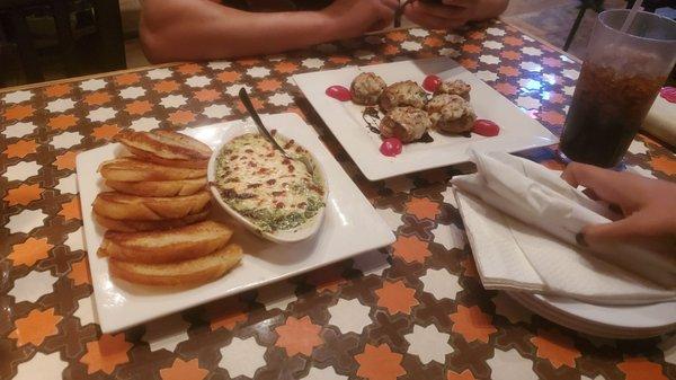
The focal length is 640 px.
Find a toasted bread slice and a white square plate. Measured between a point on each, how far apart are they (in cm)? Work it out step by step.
Toasted bread slice: at (178, 268), depth ≈ 51.8 cm
White square plate: at (259, 254), depth ≈ 56.3 cm
Offset in the image plane ≈ 6.0 cm
Depth offset = 56.3 − 51.8 = 4.5 cm
Distance = √(offset in the image plane² + depth offset²) = √(6.0² + 4.5²) = 7.5 cm
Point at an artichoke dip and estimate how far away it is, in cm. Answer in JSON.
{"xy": [268, 183], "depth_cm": 60.1}
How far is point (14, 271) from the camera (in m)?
0.560
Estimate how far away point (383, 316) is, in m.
0.552
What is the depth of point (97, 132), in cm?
73.7
